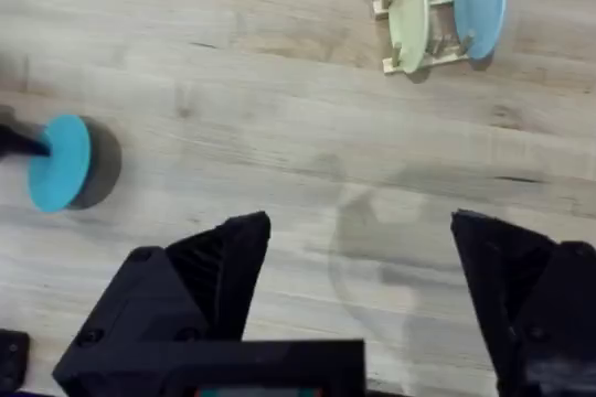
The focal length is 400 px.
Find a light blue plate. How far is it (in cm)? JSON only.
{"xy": [60, 170], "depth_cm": 47.7}
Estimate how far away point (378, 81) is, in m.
0.480
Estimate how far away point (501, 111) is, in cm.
47.8
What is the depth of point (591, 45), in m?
0.476
